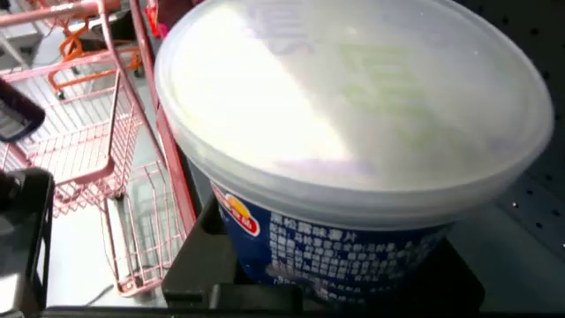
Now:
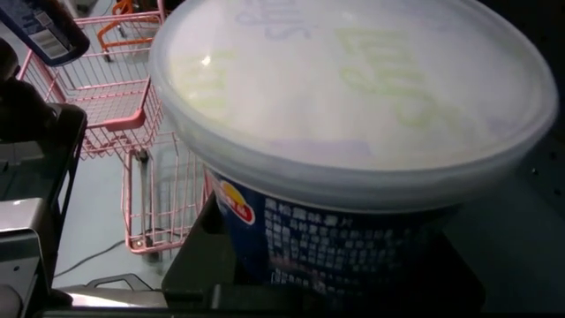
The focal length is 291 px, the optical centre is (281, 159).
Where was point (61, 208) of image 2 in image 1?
[41, 278]
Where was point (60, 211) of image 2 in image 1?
[41, 282]
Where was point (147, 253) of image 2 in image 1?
[139, 294]
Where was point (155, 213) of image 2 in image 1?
[141, 250]
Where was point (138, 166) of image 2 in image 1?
[114, 205]
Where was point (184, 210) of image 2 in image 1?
[169, 242]
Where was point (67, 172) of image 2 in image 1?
[42, 240]
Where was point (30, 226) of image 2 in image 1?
[11, 306]
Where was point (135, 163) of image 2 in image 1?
[111, 204]
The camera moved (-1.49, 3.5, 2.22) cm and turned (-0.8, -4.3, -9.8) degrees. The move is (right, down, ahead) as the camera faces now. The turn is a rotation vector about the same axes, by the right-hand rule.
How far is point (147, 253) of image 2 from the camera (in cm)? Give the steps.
In image 1: (139, 294)
Lens distortion: small
With the camera's turn undone = (139, 294) rotated by (0.8, 4.3, 9.8) degrees = (146, 261)
Shift in y = 261 - 253 = 8 px, too small to triangulate
Depth by eye ≈ 108.9 cm
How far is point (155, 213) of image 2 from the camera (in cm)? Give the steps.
In image 1: (141, 250)
Lens distortion: small
With the camera's turn undone = (141, 250) rotated by (0.8, 4.3, 9.8) degrees = (155, 220)
Shift in y = 220 - 213 = 7 px, too small to triangulate
Depth by eye ≈ 118.9 cm
